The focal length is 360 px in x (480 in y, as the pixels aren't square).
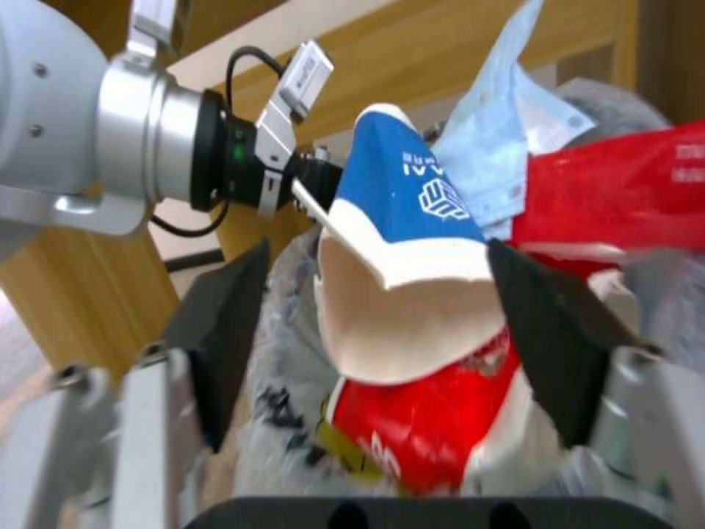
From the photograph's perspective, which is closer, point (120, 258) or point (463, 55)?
point (463, 55)

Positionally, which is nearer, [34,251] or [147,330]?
[34,251]

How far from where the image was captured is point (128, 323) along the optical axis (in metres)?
1.072

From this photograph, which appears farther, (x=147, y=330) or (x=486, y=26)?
(x=147, y=330)

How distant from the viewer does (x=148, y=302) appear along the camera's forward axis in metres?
1.136

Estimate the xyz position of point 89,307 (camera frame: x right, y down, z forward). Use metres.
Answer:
(-0.728, 0.092, 0.980)

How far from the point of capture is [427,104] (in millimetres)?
425

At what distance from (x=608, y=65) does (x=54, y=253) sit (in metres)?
1.179

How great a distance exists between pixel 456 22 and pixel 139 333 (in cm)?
111.2

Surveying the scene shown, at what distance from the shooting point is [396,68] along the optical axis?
42.1 cm

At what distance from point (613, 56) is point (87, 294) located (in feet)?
3.905

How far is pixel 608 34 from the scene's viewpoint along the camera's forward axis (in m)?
0.348

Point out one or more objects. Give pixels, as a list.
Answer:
- blue-white paper cup [401, 242]

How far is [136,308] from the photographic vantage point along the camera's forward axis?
1097 mm

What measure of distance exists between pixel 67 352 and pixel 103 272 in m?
0.183

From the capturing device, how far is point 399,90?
429mm

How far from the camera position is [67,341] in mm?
926

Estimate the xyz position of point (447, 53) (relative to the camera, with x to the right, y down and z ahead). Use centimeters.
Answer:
(10.5, -17.6, 39.8)
